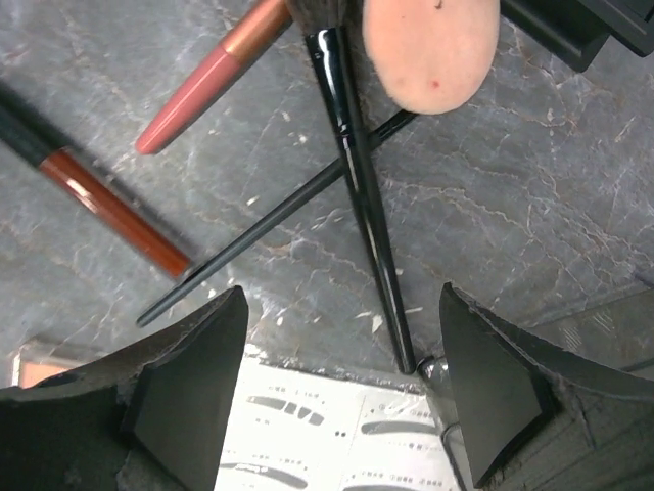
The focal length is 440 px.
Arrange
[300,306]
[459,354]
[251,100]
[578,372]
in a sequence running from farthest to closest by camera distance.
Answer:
1. [300,306]
2. [251,100]
3. [459,354]
4. [578,372]

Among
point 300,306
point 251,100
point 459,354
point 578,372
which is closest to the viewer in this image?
point 578,372

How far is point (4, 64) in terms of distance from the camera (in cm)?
16.7

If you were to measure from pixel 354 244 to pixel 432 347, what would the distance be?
0.199 feet

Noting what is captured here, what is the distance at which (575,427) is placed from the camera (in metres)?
0.060

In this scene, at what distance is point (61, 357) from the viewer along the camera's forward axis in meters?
0.194

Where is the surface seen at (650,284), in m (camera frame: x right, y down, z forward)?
(0.149, 0.018, 0.194)

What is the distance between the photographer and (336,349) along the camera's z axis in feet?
0.649

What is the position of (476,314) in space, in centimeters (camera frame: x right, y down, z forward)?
(3.8, 1.8, 11.1)

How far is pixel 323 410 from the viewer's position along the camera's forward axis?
204 mm

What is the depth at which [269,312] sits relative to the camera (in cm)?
19.3

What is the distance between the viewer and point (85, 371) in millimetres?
82

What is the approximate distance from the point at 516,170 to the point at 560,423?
0.137 meters

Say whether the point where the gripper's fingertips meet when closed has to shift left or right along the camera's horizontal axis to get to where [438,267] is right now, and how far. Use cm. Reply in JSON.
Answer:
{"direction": "right", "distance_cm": 4.3}

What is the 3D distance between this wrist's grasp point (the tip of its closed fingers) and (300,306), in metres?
0.047

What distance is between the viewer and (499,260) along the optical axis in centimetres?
19.0

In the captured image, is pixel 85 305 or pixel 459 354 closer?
pixel 459 354

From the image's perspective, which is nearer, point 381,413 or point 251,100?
point 251,100

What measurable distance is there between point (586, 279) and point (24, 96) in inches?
9.53

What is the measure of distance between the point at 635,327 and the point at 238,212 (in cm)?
18.9

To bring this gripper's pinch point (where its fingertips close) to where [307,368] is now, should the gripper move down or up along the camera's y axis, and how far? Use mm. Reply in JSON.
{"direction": "down", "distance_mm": 38}

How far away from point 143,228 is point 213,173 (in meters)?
0.034

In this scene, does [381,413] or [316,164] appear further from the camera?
[381,413]

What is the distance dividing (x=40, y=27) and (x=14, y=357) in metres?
0.134

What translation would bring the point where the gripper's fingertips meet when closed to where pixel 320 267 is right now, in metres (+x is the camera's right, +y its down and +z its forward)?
(-0.008, -0.008, 0.039)

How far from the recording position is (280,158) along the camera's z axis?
0.581 feet

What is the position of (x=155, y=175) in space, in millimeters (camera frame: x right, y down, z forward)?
(-68, -28, 178)
